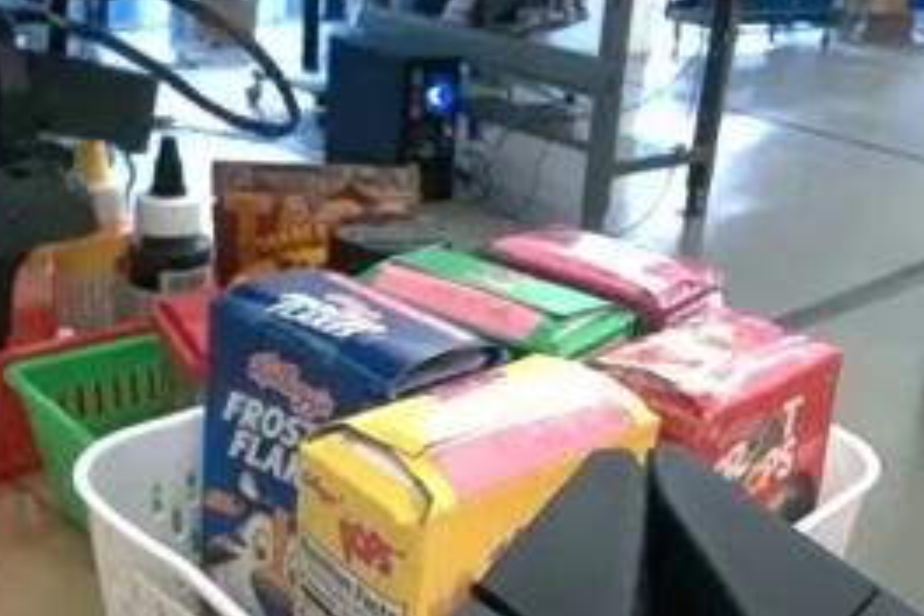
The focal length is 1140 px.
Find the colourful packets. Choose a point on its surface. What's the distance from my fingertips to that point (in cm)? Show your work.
Where the fingertips would meet: pixel (672, 518), depth ≈ 10.9 cm
Colourful packets: pixel (460, 449), depth ≈ 22.7 cm
Ahead = object depth − fingertip depth = 22.7 − 10.9 = 11.8 cm
Right of the fingertips ≈ -3.1 cm
Down from the fingertips ≈ 0.6 cm
Straight-line distance = √(ahead² + right² + down²) = √(11.8² + (-3.1)² + 0.6²) = 12.2 cm
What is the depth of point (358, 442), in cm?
22.6
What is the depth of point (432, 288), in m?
0.308
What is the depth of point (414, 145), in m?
2.736
